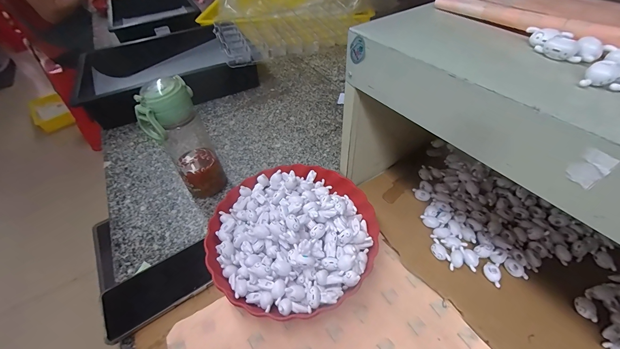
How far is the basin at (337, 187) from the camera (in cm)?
40.8
